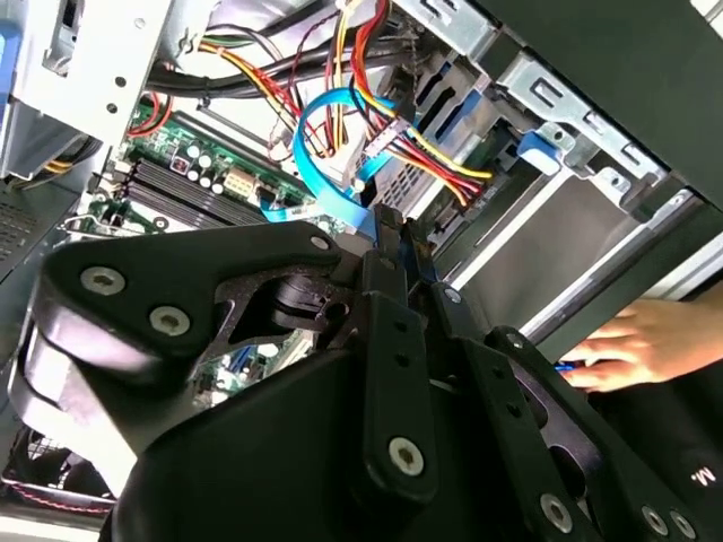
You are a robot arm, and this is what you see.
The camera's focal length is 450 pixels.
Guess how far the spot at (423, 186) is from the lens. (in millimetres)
201 mm
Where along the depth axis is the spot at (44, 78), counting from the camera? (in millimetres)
140 mm
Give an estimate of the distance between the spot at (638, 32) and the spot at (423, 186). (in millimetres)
94 mm
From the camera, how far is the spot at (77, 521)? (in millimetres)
303 mm
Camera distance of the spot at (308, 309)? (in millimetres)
112 mm
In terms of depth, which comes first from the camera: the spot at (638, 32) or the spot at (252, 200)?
the spot at (638, 32)
